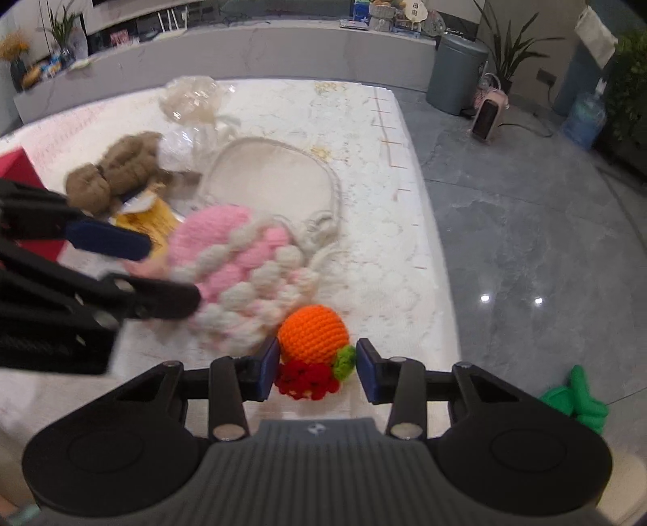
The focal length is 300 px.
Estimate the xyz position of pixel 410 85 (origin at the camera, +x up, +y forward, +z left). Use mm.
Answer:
(1009, 1364, -489)

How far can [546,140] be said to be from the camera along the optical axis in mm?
1291

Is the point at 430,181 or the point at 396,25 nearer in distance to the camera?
the point at 430,181

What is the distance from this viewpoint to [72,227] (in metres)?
0.118

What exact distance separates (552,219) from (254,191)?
1144mm

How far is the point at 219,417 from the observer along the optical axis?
0.062 m

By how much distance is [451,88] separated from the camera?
1.168m

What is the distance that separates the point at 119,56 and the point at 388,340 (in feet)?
6.729

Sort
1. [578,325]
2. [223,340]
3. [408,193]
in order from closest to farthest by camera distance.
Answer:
[223,340], [408,193], [578,325]

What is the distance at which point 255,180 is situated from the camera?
0.906 ft

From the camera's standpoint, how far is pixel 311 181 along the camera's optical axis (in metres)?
0.287

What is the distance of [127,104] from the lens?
0.404 metres

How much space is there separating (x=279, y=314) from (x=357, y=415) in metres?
0.082

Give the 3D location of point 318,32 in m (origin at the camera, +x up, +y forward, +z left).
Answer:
(1.189, 1.159, 0.006)

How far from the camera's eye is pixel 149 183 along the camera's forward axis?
0.829 ft

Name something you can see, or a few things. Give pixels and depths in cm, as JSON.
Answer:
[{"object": "small orange crochet fruit", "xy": [313, 334], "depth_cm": 14.4}]

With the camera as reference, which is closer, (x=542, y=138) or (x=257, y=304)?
(x=257, y=304)

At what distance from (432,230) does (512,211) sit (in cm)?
85.6
